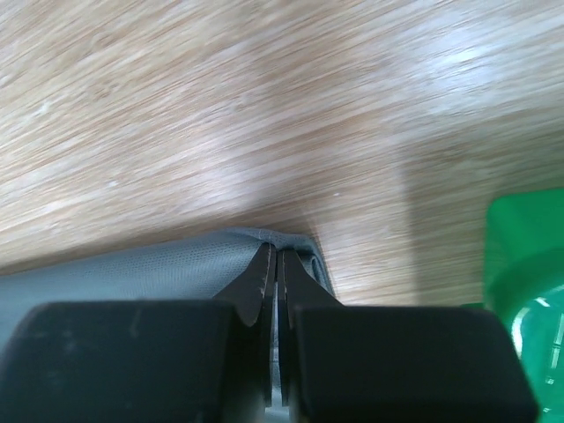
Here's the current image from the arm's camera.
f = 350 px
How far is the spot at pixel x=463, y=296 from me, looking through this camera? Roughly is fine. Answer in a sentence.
The spot at pixel x=463, y=296 is at a depth of 16 cm.
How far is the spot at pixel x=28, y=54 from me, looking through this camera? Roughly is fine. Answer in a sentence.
The spot at pixel x=28, y=54 is at a depth of 13 cm.
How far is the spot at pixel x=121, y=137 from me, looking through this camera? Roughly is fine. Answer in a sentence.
The spot at pixel x=121, y=137 is at a depth of 15 cm.
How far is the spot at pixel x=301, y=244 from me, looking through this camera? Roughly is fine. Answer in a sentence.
The spot at pixel x=301, y=244 is at a depth of 16 cm.
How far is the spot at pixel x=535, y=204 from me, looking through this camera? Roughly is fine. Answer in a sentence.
The spot at pixel x=535, y=204 is at a depth of 12 cm.
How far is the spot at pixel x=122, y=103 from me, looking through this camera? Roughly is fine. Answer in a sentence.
The spot at pixel x=122, y=103 is at a depth of 14 cm.
